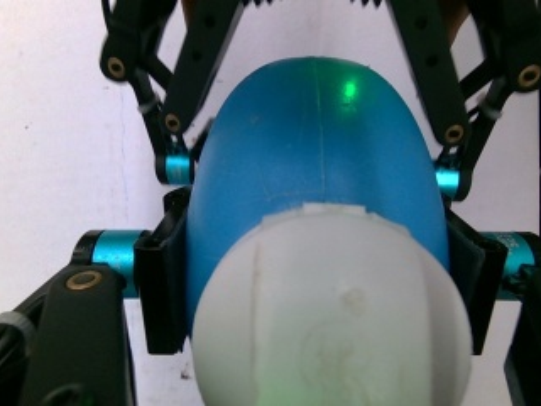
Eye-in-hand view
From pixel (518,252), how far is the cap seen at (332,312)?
2.1 in
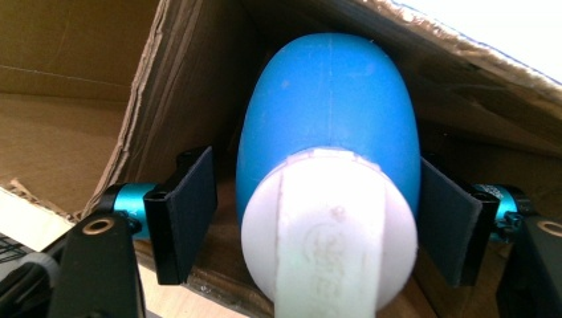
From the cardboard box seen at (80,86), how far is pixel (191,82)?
5.0 in
